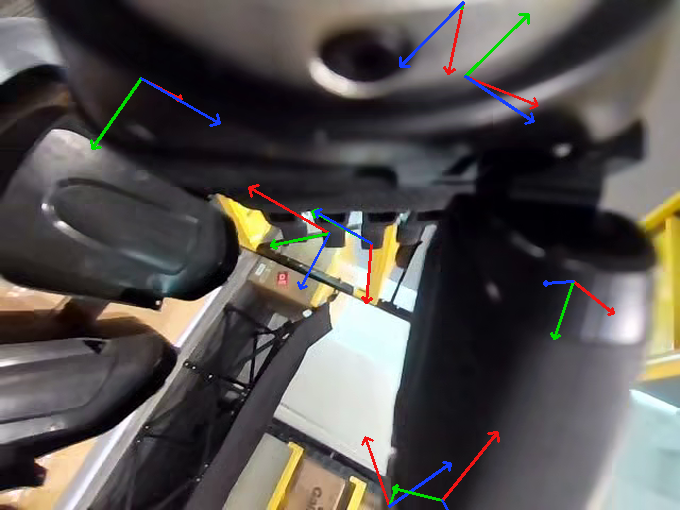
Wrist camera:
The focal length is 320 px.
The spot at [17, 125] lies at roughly 20.5 cm from the camera.
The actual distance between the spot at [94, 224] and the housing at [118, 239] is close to 2.8 cm.
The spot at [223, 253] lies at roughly 44.0 cm from the camera.
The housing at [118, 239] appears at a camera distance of 28.6 cm.
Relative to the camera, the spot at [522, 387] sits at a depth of 4.4 cm.
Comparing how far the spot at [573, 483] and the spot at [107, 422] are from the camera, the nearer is the spot at [573, 483].
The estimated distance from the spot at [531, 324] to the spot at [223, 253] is 44.9 cm.
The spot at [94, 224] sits 26.0 cm from the camera.
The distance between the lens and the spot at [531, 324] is 4.2 cm.
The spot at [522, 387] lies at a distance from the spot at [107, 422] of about 47.4 cm.
